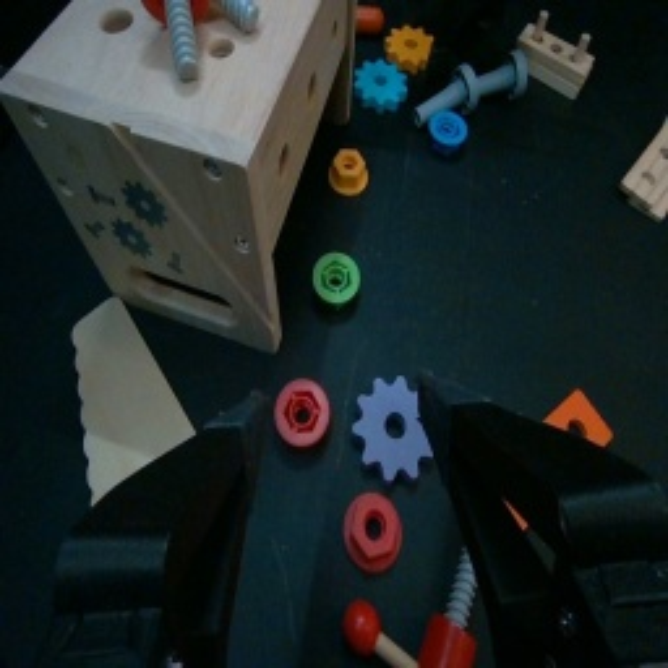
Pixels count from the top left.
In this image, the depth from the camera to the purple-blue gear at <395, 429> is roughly 24.7 centimetres.
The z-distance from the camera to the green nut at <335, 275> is 28.0 centimetres.
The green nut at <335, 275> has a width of 3.1 centimetres.
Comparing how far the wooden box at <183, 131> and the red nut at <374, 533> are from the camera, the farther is the red nut.
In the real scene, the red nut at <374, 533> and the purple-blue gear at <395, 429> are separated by 4.8 centimetres, point to point.
